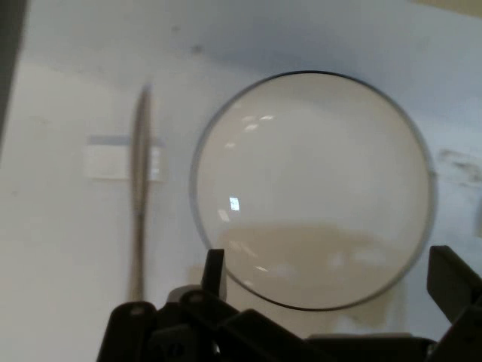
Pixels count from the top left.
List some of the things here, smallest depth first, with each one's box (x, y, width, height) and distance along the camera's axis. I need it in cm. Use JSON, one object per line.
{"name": "white plate", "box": [191, 72, 243, 238], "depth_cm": 37.7}
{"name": "silver knife", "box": [129, 85, 22, 216], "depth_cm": 41.8}

